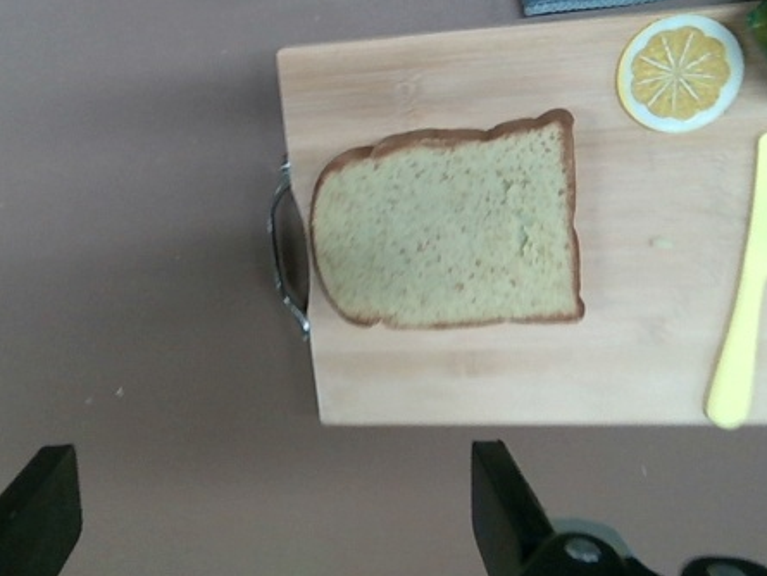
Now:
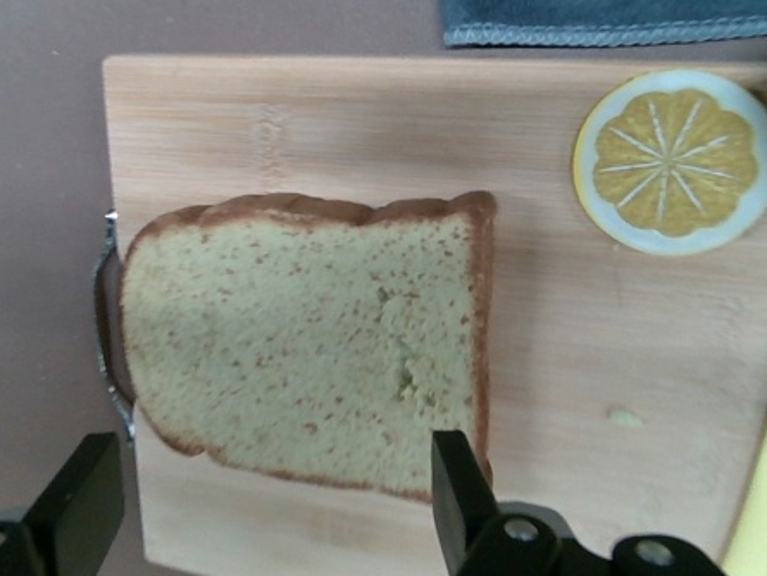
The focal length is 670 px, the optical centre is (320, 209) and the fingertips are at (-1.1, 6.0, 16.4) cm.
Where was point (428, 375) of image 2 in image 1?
[539, 234]
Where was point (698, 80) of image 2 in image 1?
[690, 20]
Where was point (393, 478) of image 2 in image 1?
[519, 310]
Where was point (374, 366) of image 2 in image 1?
[502, 234]
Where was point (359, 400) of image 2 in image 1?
[492, 261]
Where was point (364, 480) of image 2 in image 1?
[498, 316]
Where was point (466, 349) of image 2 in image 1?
[563, 211]
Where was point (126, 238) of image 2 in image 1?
[302, 179]
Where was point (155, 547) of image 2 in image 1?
[329, 411]
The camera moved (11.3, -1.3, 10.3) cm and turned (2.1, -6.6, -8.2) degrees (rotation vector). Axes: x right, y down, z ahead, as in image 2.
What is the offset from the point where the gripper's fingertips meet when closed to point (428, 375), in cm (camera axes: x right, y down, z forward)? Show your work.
In image 1: (539, 234)
Lens distortion: small
Corrected for the turn = (539, 234) rotated by (-2.1, 6.6, 8.2) degrees = (621, 299)
Shift in x = 621 − 428 = 193 px
Pixels from centre = 621 − 320 = 301 px
Depth = (focal length × move right − pixels from centre × move ahead) / shift = (670 × 11.3 − 301 × 10.3) / 193 = (7571 − 3100.3) / 193 = 4470.7 / 193 = 23.2 cm
Right of the camera = (x − centre x) × depth / focal length = (428 − 320) × 23.2 / 670 = 3.7 cm
Down from the camera = (y − centre y) × depth / focal length = (375 − 209) × 23.2 / 670 = 5.7 cm
Offset = (right, down, depth) − fingertips = (3.7, 5.7, 23.2) − (-1.1, 6.0, 16.4) = (4.8, -0.3, 6.8) cm
Between the fingers? no
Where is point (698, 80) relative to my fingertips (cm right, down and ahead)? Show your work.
In image 1: (690, 20)
Lens distortion: small
Corrected for the turn = (690, 20) rotated by (-2.1, 6.6, 8.2) degrees = (818, 97)
Shift in x = 818 − 698 = 120 px
Pixels from centre = 818 − 320 = 498 px
Depth = (focal length × move right − pixels from centre × move ahead) / shift = (670 × 11.3 − 498 × 10.3) / 120 = (7571 − 5129.4) / 120 = 2441.6 / 120 = 20.3 cm
Right of the camera ≈ 11.6 cm
Down from the camera ≈ -4.0 cm
Offset = (right, down, depth) − fingertips = (11.6, -4.0, 20.3) − (-1.1, 6.0, 16.4) = (12.7, -10.0, 3.9) cm
Between the fingers? no
